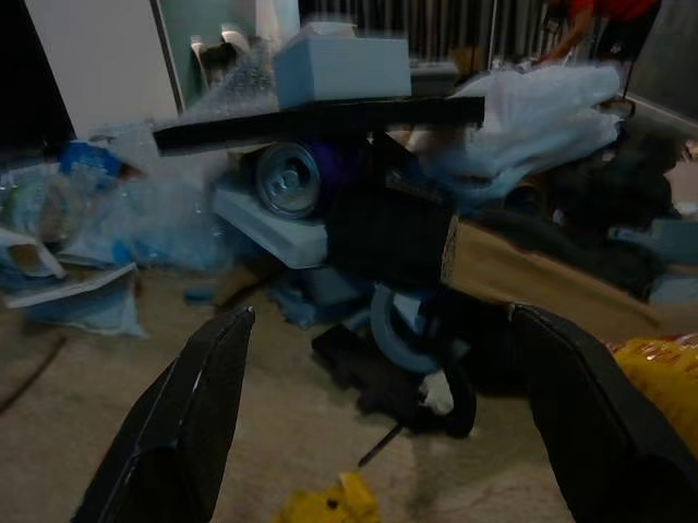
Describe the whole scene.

A messy pile of mixed items, including clear plastic, cardboard and dark pieces, is heaped on a bare floor in dim light. Two black gripper fingers reach in from the bottom of the view. Part of a person in a red top can be seen at the top right.

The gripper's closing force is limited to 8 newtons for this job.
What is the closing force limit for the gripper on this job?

The closing force limit is 8 newtons.

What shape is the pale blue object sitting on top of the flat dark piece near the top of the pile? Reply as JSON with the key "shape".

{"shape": "box-shaped"}

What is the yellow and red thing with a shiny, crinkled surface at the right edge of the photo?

It looks like a plastic packet

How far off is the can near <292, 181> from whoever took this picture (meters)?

0.382

